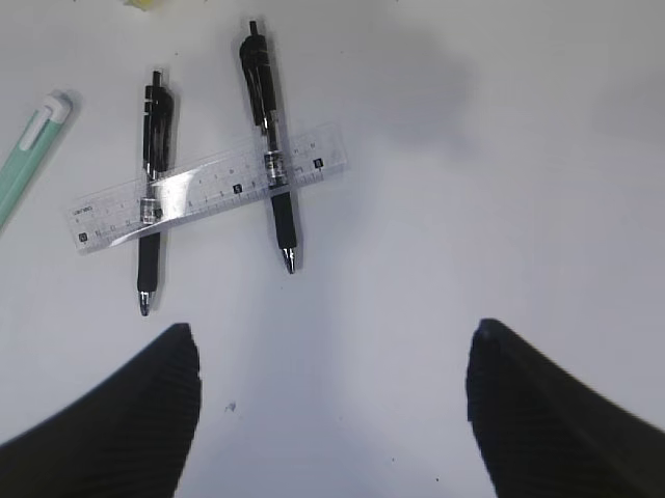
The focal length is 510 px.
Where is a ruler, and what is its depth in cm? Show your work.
Location: (227, 181)
Edges: (70, 228), (342, 142)
Size in pixels = √((342 - 70)² + (228 - 142)²) = 285 px
True size ≈ 17.3 cm
Depth = focal length · true size / size in pixels = 510 · 17.3 / 285 = 31.0 cm
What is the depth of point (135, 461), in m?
0.084
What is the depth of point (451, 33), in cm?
28.7
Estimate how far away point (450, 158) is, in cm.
29.4
